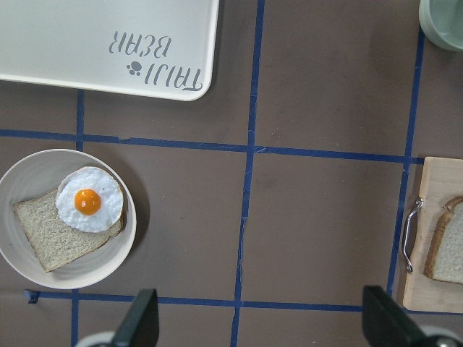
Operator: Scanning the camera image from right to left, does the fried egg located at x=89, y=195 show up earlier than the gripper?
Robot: No.
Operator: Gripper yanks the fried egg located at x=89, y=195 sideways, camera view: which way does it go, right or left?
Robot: Right.
